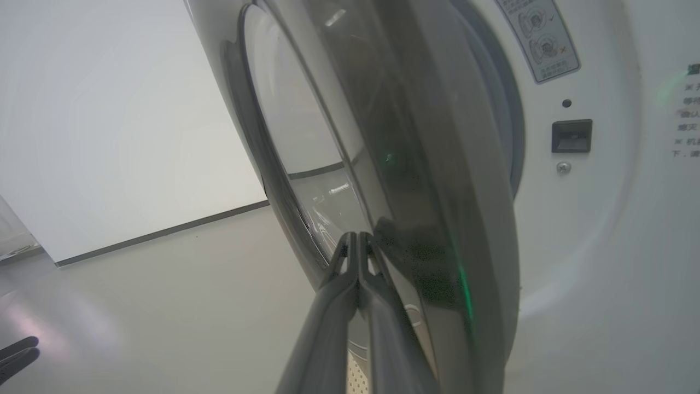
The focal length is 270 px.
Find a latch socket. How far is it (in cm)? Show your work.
Location: (571, 135)
Opposite edges: (571, 152), (572, 120)
Size in pixels = sqrt((572 - 571)**2 + (152 - 120)**2) = 32 px
True size ~ 2.2 cm
Depth = focal length * true size / size in pixels = 270 * 2.2 / 32 = 18.6 cm
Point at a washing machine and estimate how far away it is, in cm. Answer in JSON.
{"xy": [601, 219], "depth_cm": 18.6}
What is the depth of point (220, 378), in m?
0.695
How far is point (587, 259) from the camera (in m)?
0.202
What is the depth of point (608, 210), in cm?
18.0
